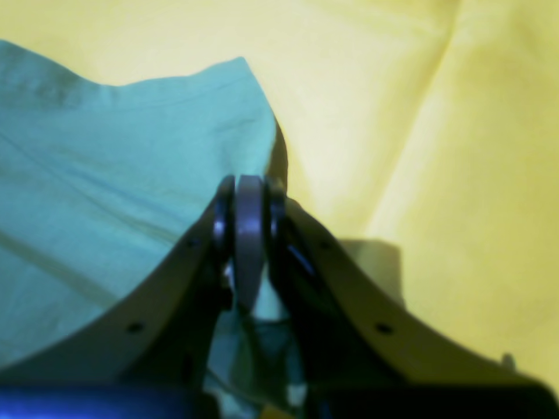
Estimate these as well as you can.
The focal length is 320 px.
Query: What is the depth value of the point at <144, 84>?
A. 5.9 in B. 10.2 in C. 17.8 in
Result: A. 5.9 in
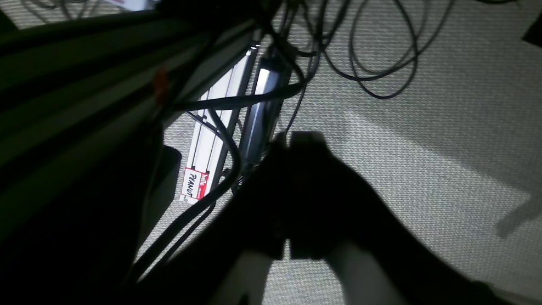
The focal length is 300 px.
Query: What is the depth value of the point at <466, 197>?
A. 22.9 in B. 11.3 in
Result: A. 22.9 in
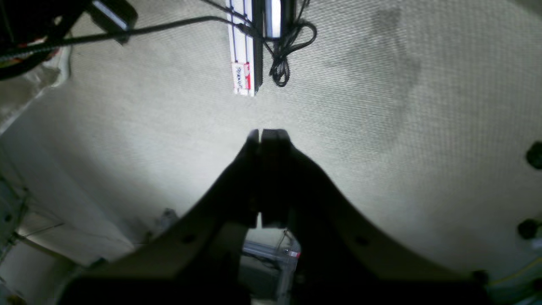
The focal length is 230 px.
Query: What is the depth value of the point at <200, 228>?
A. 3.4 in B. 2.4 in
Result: B. 2.4 in
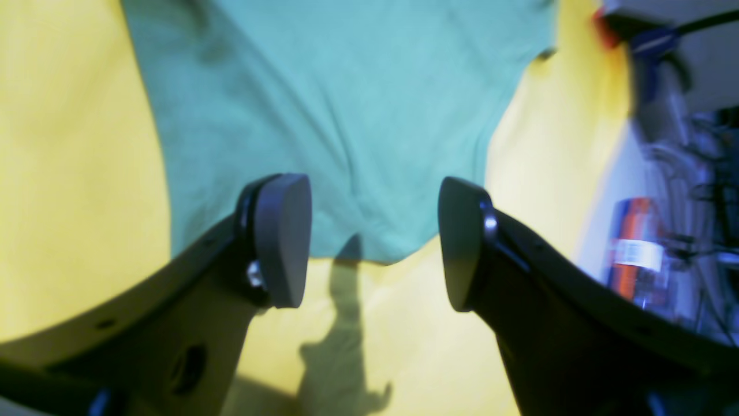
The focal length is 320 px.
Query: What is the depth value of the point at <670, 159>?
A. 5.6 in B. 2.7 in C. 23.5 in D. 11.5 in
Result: C. 23.5 in
